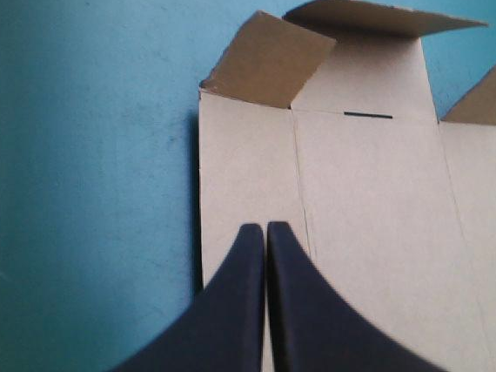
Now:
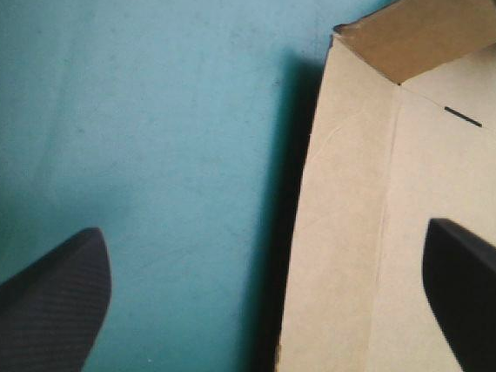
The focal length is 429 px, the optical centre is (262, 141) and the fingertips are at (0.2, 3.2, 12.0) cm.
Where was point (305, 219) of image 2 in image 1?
[211, 237]
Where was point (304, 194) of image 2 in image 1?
[204, 218]
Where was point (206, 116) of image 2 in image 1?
[113, 181]
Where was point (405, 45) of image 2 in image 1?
[261, 78]
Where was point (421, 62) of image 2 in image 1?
[288, 85]
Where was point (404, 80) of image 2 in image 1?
[289, 103]
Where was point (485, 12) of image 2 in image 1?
[297, 34]
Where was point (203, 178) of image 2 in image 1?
[120, 227]
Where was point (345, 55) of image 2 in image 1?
[217, 101]
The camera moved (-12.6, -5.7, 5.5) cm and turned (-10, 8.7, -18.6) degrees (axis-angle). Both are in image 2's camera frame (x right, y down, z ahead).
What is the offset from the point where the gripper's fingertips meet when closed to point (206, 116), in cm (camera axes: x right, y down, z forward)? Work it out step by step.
Same point in image 1: (113, 181)
Lens distortion: small
Without the rotation = (113, 181) rotated by (10, -8.7, 18.6) degrees = (42, 43)
Parallax in x = 42 - 206 = -164 px
Pixels from centre = 42 - 262 = -220 px
Depth = (focal length * move right - pixels from centre * move ahead) / parallax = (429 * (-12.6) - (-220) * 5.5) / (-164) = (-5405.4 - (-1210)) / (-164) = -4195.4 / (-164) = 25.6 cm
Right of the camera = (x - centre x) * depth / focal length = (206 - 262) * 25.6 / 429 = -3.3 cm
Down from the camera = (y - centre y) * depth / focal length = (116 - 141) * 25.6 / 429 = -1.5 cm
Offset = (right, down, depth) - fingertips = (-3.3, -1.5, 25.6) - (0.2, 3.2, 12.0) = (-3.5, -4.7, 13.6) cm
Between the fingers? no
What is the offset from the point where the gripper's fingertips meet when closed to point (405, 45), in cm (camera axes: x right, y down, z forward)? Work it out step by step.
Same point in image 1: (261, 78)
Lens distortion: small
Without the rotation = (261, 78) rotated by (10, -8.7, 18.6) degrees = (229, -9)
Parallax in x = 229 - 405 = -176 px
Pixels from centre = 229 - 262 = -33 px
Depth = (focal length * move right - pixels from centre * move ahead) / parallax = (429 * (-12.6) - (-33) * 5.5) / (-176) = (-5405.4 - (-181.5)) / (-176) = -5223.9 / (-176) = 29.7 cm
Right of the camera = (x - centre x) * depth / focal length = (405 - 262) * 29.7 / 429 = 9.9 cm
Down from the camera = (y - centre y) * depth / focal length = (45 - 141) * 29.7 / 429 = -6.6 cm
Offset = (right, down, depth) - fingertips = (9.9, -6.6, 29.7) - (0.2, 3.2, 12.0) = (9.7, -9.8, 17.7) cm
Between the fingers? no
